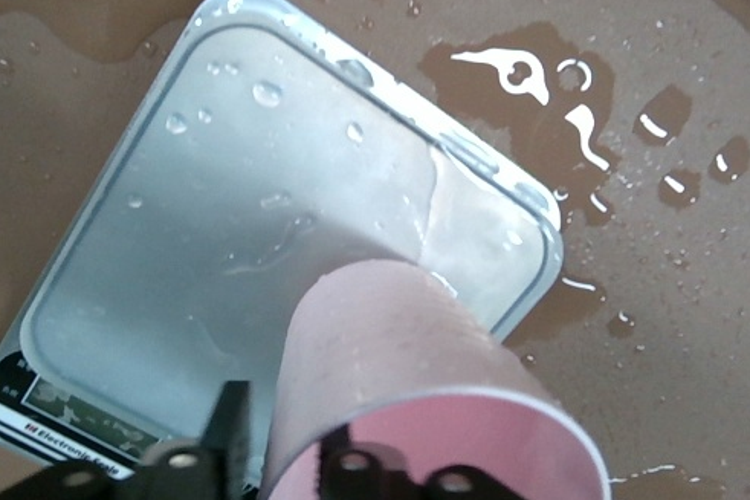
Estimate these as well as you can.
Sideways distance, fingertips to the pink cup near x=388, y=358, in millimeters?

25 to the right

